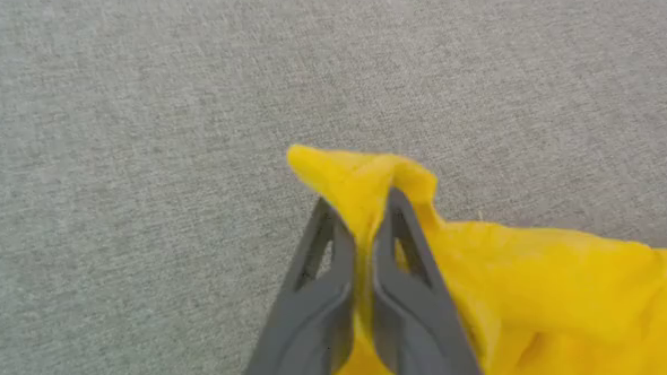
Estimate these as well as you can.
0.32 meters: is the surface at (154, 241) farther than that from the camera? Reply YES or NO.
NO.
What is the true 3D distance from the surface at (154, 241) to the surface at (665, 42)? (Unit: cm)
21.8 centimeters or so.
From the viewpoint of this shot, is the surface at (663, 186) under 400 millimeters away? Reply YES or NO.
YES.
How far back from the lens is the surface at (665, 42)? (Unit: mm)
Estimated at 225 millimeters.
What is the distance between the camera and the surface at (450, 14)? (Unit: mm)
The camera is 204 millimeters from the surface at (450, 14).
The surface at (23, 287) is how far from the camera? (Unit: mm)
Close to 146 millimeters.
